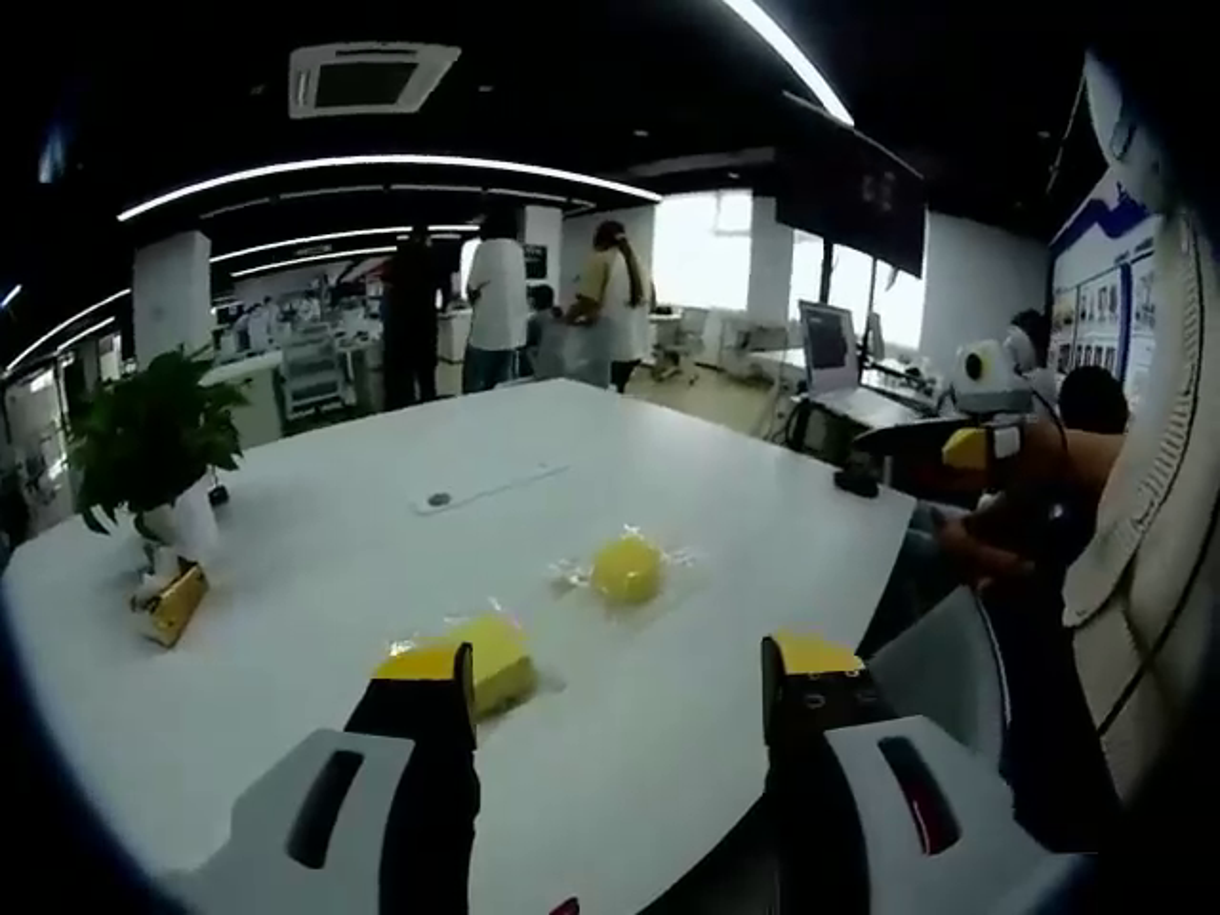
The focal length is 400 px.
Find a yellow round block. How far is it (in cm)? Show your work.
Position in the image: (630, 561)
Edge pixels: (593, 569), (662, 569)
Apparent size = 662 − 593 = 69 px
Physical size ≈ 8.0 cm
Distance = focal length × physical size / apparent size = 400 × 8.0 / 69 = 46.4 cm
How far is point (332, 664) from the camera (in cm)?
29.8
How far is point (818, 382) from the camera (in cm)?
94.6
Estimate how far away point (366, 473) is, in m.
0.687
